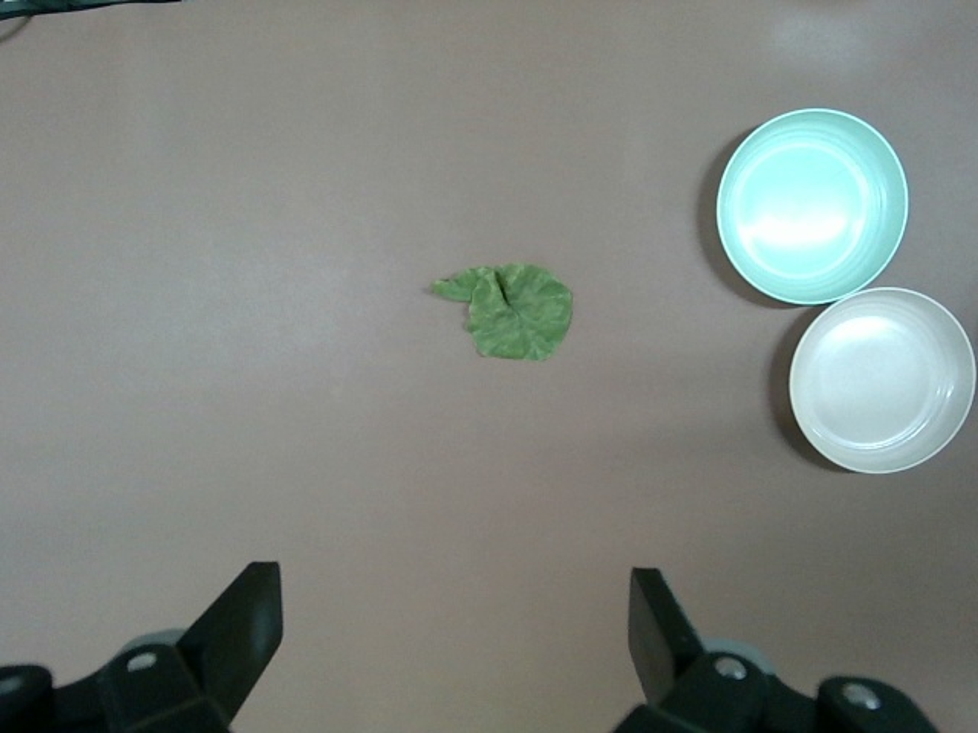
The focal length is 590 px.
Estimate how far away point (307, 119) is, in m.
0.62
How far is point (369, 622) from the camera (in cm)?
66.5
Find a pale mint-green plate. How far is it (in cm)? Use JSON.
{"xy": [813, 197], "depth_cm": 62.5}
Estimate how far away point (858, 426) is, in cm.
64.2
